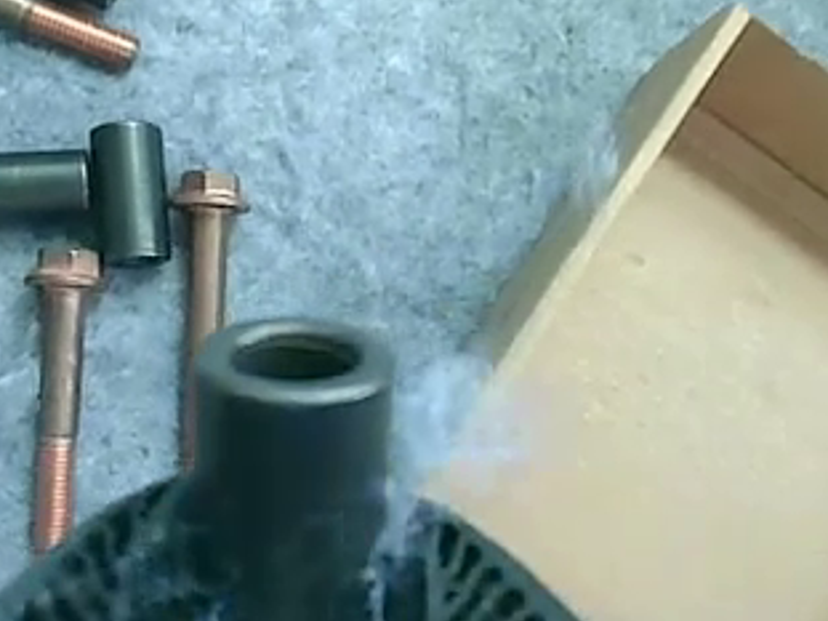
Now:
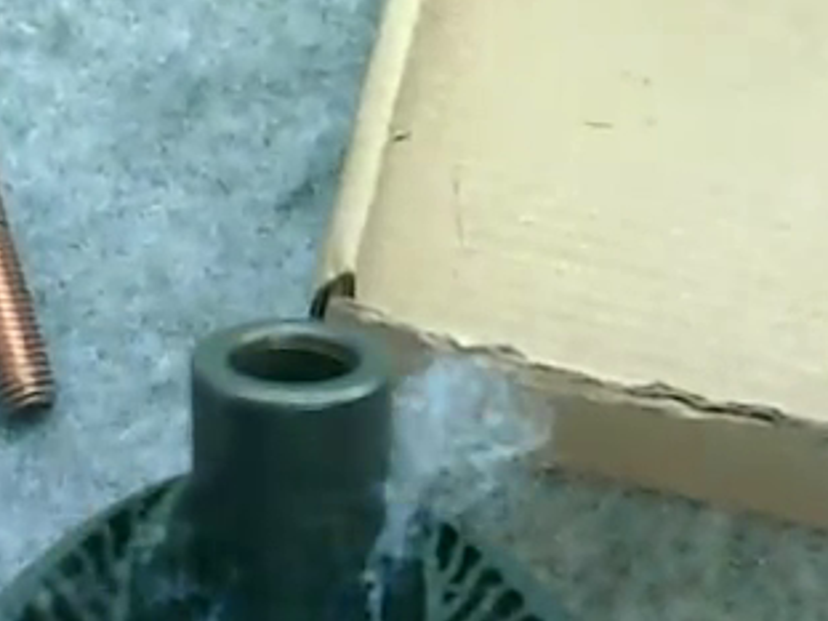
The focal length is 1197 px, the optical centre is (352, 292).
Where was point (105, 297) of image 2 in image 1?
hidden
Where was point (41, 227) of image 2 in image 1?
hidden
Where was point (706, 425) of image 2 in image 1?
out of view
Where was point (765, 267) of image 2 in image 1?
[666, 537]
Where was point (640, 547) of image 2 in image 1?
out of view
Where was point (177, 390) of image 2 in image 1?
hidden
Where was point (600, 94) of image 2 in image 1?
[616, 383]
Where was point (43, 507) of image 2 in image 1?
hidden
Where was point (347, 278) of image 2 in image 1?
hidden
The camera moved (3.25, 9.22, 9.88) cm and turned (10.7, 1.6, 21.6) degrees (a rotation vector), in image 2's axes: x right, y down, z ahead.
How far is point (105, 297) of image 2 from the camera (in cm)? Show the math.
In image 1: hidden, so can't triangulate
Estimated depth ≈ 19.3 cm
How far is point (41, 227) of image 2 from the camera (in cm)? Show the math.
In image 1: hidden, so can't triangulate
Estimated depth ≈ 19.7 cm
